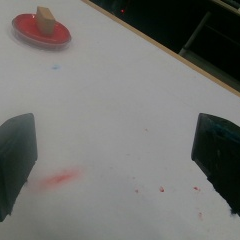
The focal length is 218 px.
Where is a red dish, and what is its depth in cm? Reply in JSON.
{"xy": [30, 30], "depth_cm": 27.9}
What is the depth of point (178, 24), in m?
1.598
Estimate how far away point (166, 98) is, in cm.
30.7
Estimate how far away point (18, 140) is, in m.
0.077
